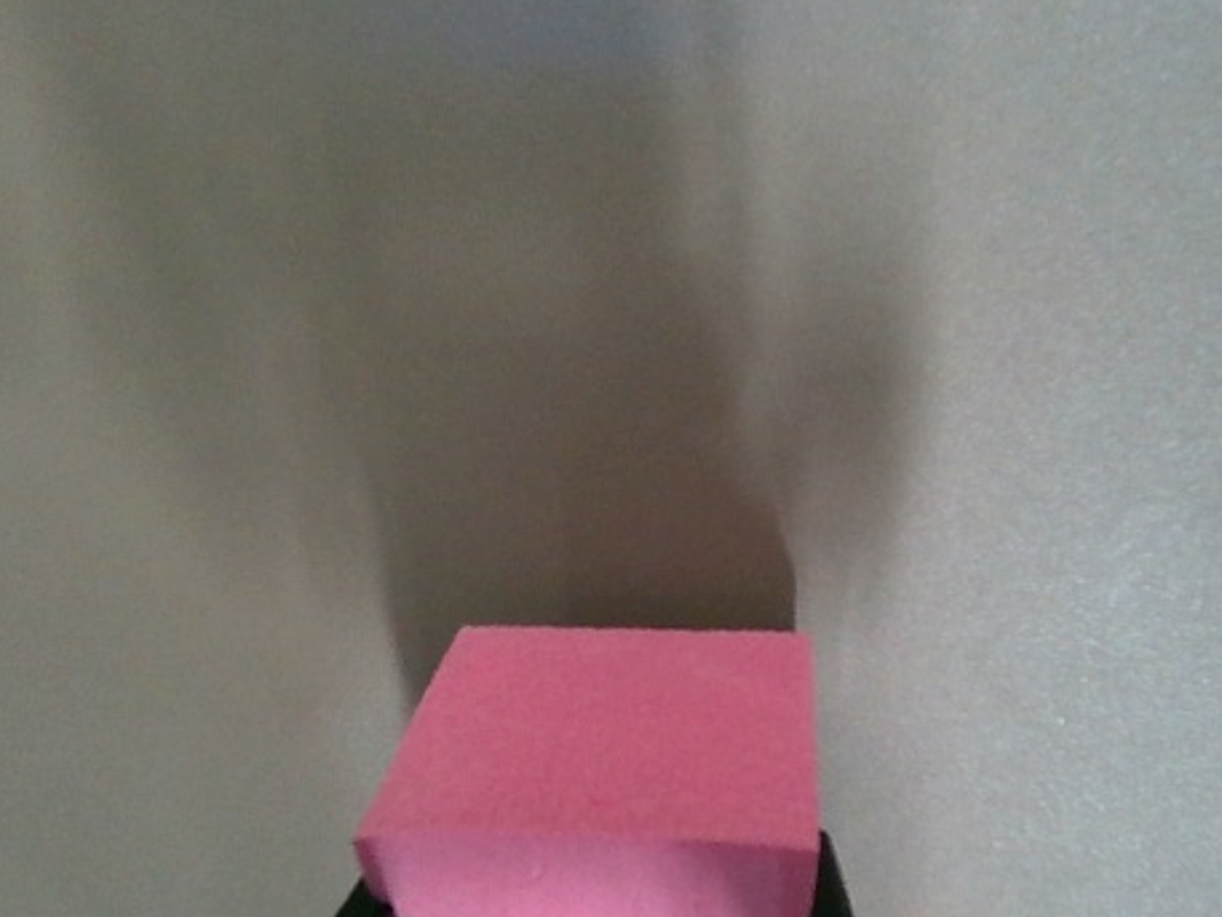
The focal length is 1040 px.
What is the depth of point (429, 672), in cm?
19.9
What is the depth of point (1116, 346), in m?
0.160
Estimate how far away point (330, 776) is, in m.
0.211
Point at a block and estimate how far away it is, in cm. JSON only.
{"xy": [589, 838], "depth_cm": 12.3}
